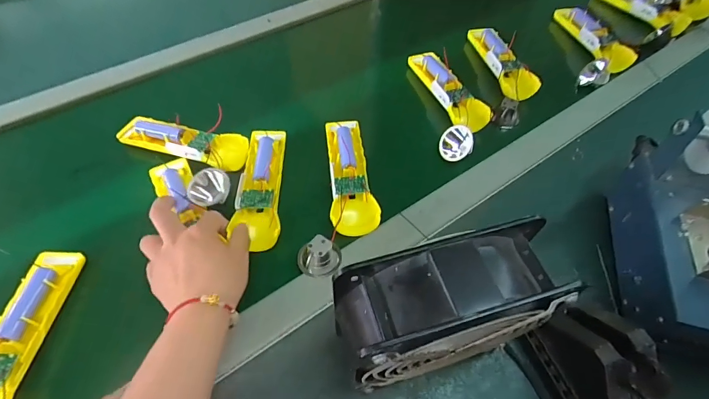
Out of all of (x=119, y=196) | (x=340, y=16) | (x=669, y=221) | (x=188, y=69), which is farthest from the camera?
(x=340, y=16)

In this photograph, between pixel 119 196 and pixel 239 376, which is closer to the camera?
pixel 239 376

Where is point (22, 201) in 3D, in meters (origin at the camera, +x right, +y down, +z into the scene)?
(-0.415, 0.003, 0.469)

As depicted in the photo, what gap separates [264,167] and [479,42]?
346 millimetres

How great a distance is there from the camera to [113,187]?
46.9cm

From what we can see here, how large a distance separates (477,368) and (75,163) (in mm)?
530

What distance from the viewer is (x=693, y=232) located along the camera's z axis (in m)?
0.298

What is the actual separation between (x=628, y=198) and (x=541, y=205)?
0.240ft

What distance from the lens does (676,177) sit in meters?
0.317

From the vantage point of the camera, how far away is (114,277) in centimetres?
41.4

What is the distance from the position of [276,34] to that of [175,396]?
0.506 metres

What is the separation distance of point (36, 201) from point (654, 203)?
0.670 metres

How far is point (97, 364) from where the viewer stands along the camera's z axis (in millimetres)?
363

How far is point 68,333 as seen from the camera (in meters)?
0.365

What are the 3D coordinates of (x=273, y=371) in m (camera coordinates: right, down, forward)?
(-0.069, 0.147, 0.321)

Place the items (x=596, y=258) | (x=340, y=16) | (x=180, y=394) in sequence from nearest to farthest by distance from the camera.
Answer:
(x=180, y=394)
(x=596, y=258)
(x=340, y=16)

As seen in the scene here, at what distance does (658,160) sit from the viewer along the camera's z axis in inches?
12.81

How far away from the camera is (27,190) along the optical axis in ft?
1.553

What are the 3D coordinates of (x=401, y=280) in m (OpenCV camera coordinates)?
(0.028, 0.048, 0.226)

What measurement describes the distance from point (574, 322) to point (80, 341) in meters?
0.453

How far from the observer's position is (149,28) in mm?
672

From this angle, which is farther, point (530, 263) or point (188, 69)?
point (188, 69)

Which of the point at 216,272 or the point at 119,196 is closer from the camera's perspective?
the point at 216,272
